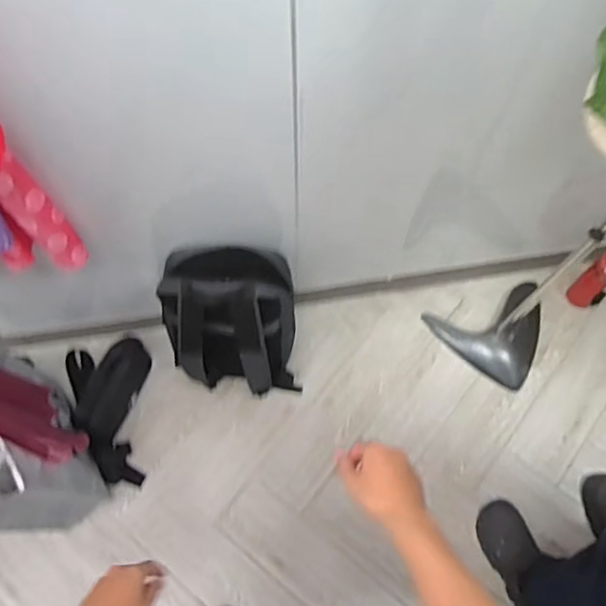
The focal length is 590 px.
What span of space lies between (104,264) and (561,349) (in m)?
1.22

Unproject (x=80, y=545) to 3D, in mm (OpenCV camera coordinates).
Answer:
(-542, 593, 1408)

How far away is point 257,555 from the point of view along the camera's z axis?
4.594 ft

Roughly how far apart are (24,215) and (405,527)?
0.77 meters

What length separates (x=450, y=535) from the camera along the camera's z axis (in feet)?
4.69

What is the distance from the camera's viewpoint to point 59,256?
1060 mm

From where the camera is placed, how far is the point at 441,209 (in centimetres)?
169.7

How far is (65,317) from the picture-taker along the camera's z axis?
1.55 meters

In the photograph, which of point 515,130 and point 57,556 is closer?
point 57,556

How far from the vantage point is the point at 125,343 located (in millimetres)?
1507

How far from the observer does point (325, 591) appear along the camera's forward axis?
1.38m

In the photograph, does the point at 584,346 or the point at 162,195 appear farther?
the point at 584,346

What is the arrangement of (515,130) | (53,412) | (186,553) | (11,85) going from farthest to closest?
(515,130) → (186,553) → (53,412) → (11,85)

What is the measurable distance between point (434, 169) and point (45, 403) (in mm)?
1168

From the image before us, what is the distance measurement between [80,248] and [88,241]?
0.32 metres

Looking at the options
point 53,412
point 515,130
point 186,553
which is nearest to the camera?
point 53,412

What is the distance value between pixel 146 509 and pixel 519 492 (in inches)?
36.81

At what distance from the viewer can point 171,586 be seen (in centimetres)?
137.6

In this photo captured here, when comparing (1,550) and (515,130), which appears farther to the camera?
(515,130)

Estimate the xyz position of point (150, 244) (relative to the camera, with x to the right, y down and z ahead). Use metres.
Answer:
(-0.372, -0.144, 1.417)

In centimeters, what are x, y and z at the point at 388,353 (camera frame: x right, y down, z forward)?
(23.4, 13.8, 161.6)

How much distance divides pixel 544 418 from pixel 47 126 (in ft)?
4.47

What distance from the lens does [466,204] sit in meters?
1.69
